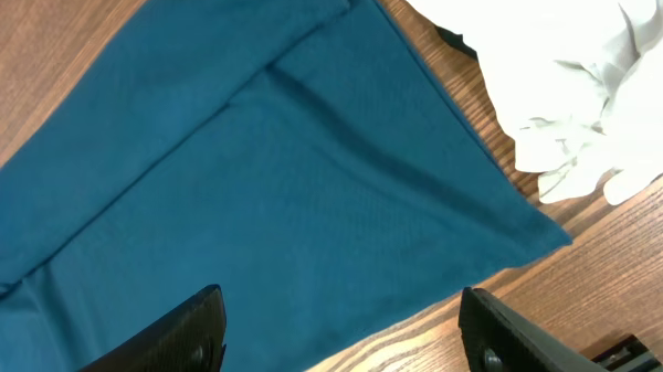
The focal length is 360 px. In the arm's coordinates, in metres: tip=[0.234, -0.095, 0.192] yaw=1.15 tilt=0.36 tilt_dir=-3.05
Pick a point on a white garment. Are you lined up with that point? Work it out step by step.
White garment: pixel (588, 41)
Where the gripper would land: (397, 186)
Offset right in the picture ≈ 0.122 m
Offset up in the picture ≈ 0.102 m
Picture right, in the arm's axes = (cos(yaw), sin(yaw)) = (cos(1.15), sin(1.15)) = (0.408, 0.913)
Picture up, in the arm's axes = (-sin(yaw), cos(yaw)) = (-0.913, 0.408)
Move = offset right × picture right + offset up × picture up = 0.122 × (0.408, 0.913) + 0.102 × (-0.913, 0.408) = (-0.043, 0.153) m
Target = tip + move = (0.234, -0.095) + (-0.043, 0.153) = (0.191, 0.058) m
Length of the move = √((-0.043)² + 0.153²) = 0.159 m
Lined up (within 0.02 m)? 0.159 ≥ 0.02, so no
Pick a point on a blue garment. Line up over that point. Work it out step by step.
Blue garment: pixel (256, 160)
Where the gripper would land: (397, 186)
Offset right in the picture ≈ -0.123 m
Offset up in the picture ≈ 0.020 m
Picture right, in the arm's axes = (cos(yaw), sin(yaw)) = (cos(1.15), sin(1.15)) = (0.408, 0.913)
Picture up, in the arm's axes = (-sin(yaw), cos(yaw)) = (-0.913, 0.408)
Move = offset right × picture right + offset up × picture up = -0.123 × (0.408, 0.913) + 0.020 × (-0.913, 0.408) = (-0.068, -0.104) m
Target = tip + move = (0.234, -0.095) + (-0.068, -0.104) = (0.166, -0.199) m
Length of the move = √((-0.068)² + (-0.104)²) = 0.124 m
Lined up before moving (within 0.02 m)? 0.124 ≥ 0.02, so no
